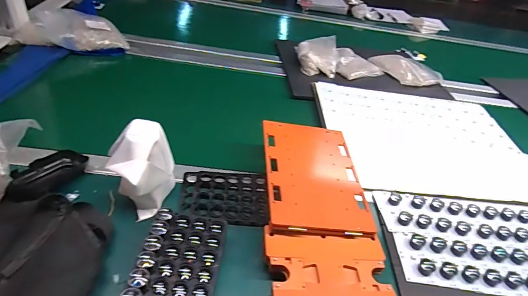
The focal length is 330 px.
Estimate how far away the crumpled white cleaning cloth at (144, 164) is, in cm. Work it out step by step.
Edges: (139, 118), (139, 221)
Actual size ≈ 15.1 cm
Size in the image = 221 - 118 = 103 px
Depth = focal length · actual size / size in the image = 330 · 15.1 / 103 = 48.4 cm
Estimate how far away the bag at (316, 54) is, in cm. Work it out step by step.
Edges: (296, 54), (338, 54)
Actual size ≈ 12.1 cm
Size in the image = 338 - 296 = 42 px
Depth = focal length · actual size / size in the image = 330 · 12.1 / 42 = 95.1 cm
